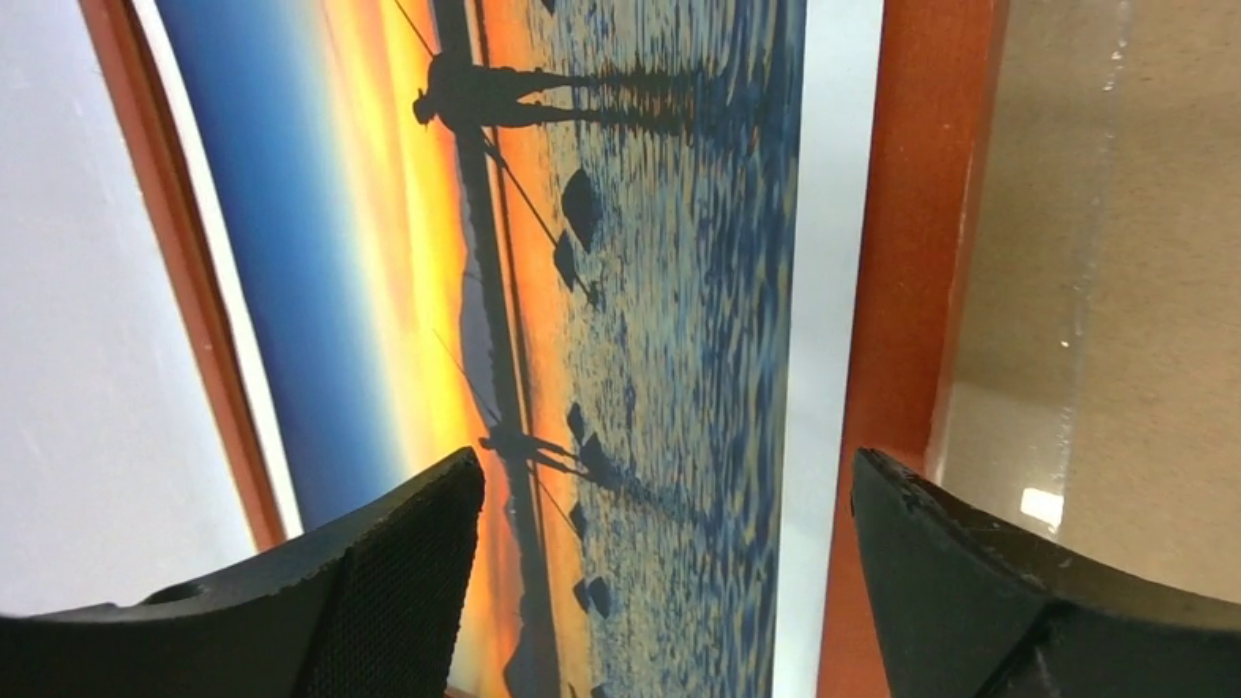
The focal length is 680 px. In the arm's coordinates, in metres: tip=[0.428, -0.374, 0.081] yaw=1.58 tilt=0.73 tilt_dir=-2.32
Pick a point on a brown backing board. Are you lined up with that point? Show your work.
Brown backing board: pixel (943, 35)
Where the gripper would land if it went straight down: (749, 404)
Offset right in the picture ≈ 0.037 m
Offset up in the picture ≈ 0.087 m
Picture right, in the arm's axes = (cos(yaw), sin(yaw)) = (cos(1.58), sin(1.58)) = (-0.009, 1.000)
Picture up, in the arm's axes = (-sin(yaw), cos(yaw)) = (-1.000, -0.009)
Move = offset right × picture right + offset up × picture up = 0.037 × (-0.009, 1.000) + 0.087 × (-1.000, -0.009) = (-0.087, 0.036) m
Target = tip + move = (0.428, -0.374) + (-0.087, 0.036) = (0.341, -0.338) m
Distance to move = √((-0.087)² + 0.036²) = 0.094 m
Lined up (within 0.02 m)? 0.094 ≥ 0.02, so no
